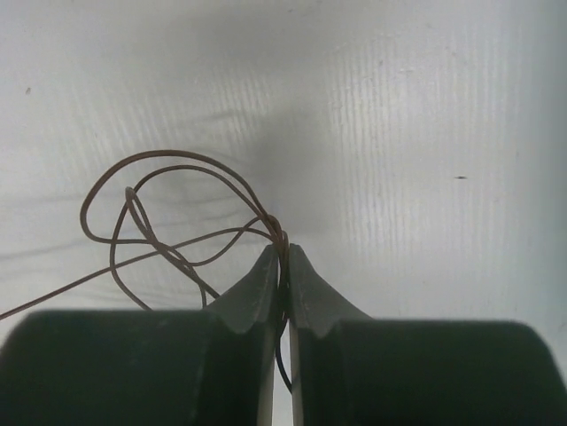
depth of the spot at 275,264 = 126 mm
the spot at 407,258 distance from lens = 191 mm
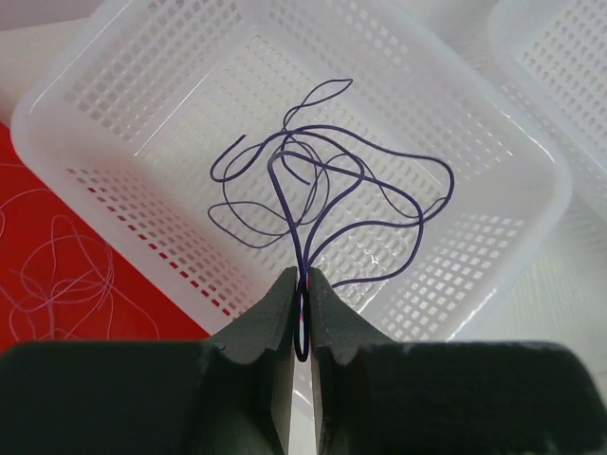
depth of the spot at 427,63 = 279 mm
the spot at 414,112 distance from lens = 326 mm
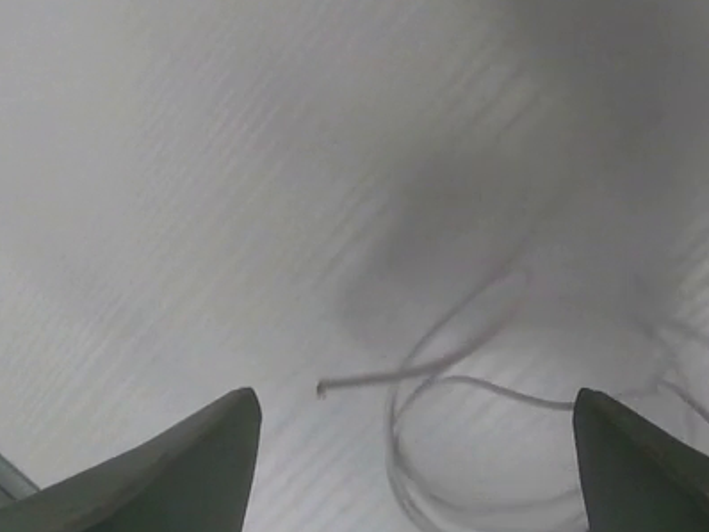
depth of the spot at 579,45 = 155 mm
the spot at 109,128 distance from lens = 190 mm
